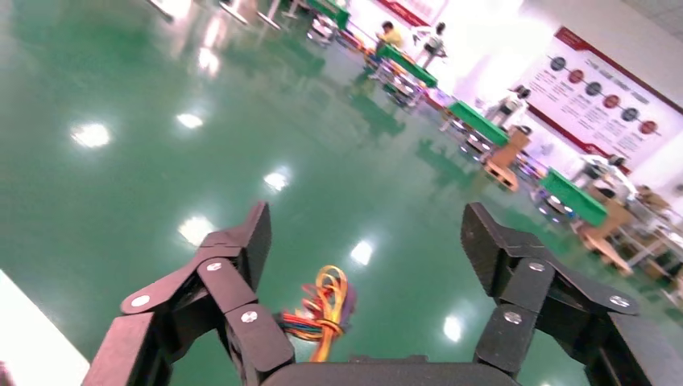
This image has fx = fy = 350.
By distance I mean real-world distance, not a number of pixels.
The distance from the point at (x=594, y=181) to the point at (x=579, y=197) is 0.46 m.
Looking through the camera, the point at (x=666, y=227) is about 4.95 m away.
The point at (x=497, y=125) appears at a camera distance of 4.65 m.
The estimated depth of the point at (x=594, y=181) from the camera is 4.85 m.
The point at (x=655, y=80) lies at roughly 4.92 m from the camera.
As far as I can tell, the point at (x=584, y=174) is 4.87 m from the camera.
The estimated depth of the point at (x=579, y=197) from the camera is 4.64 m.
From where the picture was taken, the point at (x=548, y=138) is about 5.37 m away.
